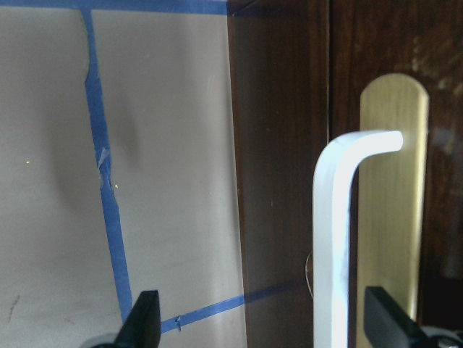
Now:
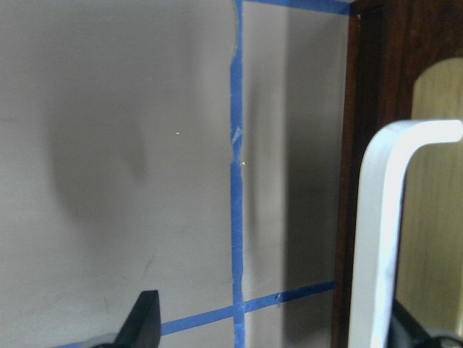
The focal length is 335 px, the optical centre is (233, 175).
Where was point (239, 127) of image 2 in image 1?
[104, 147]
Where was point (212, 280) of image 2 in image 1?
[95, 313]
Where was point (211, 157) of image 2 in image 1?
[74, 183]
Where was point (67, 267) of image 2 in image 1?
out of view
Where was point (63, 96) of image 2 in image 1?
out of view
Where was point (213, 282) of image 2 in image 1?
[96, 315]
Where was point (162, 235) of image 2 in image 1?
[25, 274]
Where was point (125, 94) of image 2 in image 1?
out of view
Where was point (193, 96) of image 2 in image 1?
[41, 118]
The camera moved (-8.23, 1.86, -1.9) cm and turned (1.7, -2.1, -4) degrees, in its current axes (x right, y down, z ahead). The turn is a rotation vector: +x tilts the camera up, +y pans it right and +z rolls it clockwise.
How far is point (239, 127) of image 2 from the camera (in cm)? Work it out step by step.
Match in image 1: (104, 147)
Lens distortion: small
Corrected for the turn = (104, 147) rotated by (-1.7, 2.1, 4) degrees = (120, 149)
Parallax in x = 120 - 239 = -119 px
Pixels from centre = 120 - 233 = -113 px
Depth = (focal length · move right - pixels from centre · move ahead) / parallax = (335 · (-8.23) - (-113) · (-1.9)) / (-119) = (-2757.05 - 214.7) / (-119) = -2971.75 / (-119) = 25.0 cm
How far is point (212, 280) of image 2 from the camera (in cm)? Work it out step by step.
Match in image 1: (95, 313)
Lens distortion: small
Corrected for the turn = (95, 313) rotated by (-1.7, 2.1, 4) degrees = (98, 313)
Parallax in x = 98 - 212 = -114 px
Pixels from centre = 98 - 233 = -135 px
Depth = (focal length · move right - pixels from centre · move ahead) / parallax = (335 · (-8.23) - (-135) · (-1.9)) / (-114) = (-2757.05 - 256.5) / (-114) = -3013.55 / (-114) = 26.4 cm
